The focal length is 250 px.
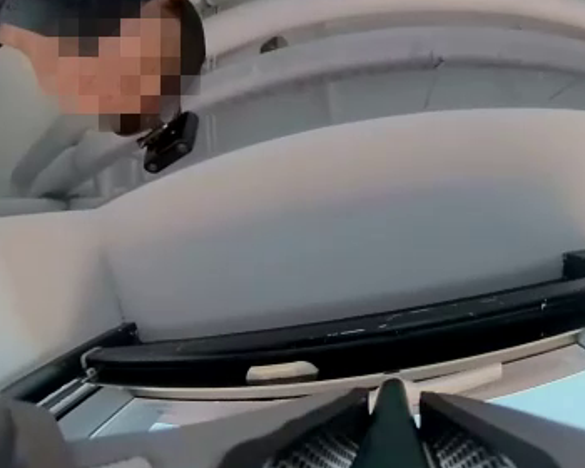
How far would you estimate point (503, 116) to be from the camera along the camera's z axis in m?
0.21

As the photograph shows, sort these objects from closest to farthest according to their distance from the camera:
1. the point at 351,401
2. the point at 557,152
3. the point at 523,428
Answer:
the point at 523,428
the point at 351,401
the point at 557,152

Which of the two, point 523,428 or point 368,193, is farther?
point 368,193

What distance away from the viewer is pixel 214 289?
328mm

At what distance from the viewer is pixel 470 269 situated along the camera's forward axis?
0.23m

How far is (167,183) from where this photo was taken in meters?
0.34

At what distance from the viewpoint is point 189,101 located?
0.33 m

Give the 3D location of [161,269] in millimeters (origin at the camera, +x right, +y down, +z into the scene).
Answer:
(-181, 44, 356)

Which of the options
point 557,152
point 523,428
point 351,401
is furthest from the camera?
point 557,152

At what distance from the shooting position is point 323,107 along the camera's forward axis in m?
0.28

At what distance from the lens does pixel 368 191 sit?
26.0 cm

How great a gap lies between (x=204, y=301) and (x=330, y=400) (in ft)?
0.93

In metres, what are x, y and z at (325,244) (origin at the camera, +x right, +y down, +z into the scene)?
(0.035, 0.011, 0.278)

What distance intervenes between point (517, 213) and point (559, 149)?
9.9 cm

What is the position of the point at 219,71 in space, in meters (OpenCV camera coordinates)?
(-0.103, -0.205, 0.320)

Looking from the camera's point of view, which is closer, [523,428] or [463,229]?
[523,428]

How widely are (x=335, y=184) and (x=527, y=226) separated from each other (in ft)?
0.74

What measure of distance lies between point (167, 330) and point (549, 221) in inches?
20.67

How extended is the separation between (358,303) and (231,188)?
198 mm

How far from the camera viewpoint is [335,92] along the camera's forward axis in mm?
273

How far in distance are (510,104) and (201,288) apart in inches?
17.06

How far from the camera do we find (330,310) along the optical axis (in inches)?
11.07

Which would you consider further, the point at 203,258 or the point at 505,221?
the point at 203,258
